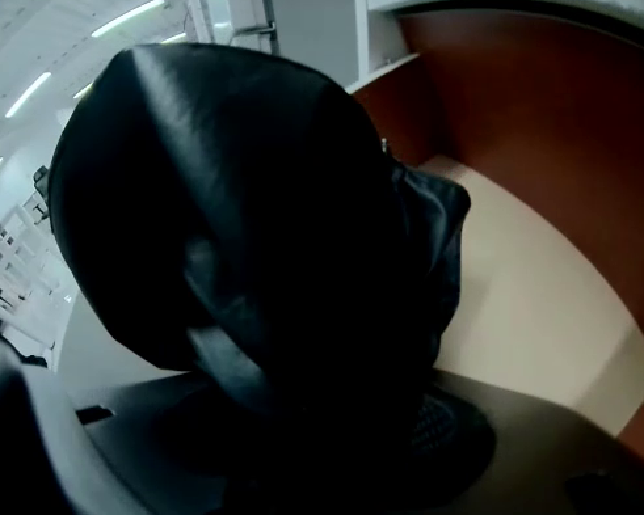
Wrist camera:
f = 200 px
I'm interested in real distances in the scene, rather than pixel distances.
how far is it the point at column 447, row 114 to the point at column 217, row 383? About 22.9cm, straight-line.
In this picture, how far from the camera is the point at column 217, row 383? 7.5cm.
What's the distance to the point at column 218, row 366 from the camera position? It's 7.4cm away.
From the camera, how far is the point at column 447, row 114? Approximately 12.1cm.
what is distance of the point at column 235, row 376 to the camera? The camera is 7.4cm from the point at column 235, row 376.
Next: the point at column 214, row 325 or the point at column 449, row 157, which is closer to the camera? The closer one is the point at column 214, row 325.
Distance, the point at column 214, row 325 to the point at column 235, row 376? They're about 2.4cm apart.
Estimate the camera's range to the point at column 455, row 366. Depth: 10.1cm.
